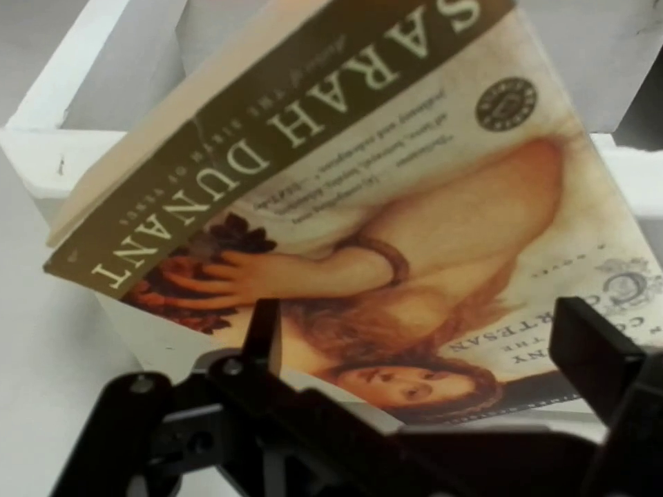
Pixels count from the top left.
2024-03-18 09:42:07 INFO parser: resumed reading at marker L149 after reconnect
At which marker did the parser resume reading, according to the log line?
L149
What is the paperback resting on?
A white frame or bin
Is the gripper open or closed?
Open
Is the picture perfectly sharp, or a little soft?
A little soft
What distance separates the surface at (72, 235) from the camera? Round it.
0.13 m.
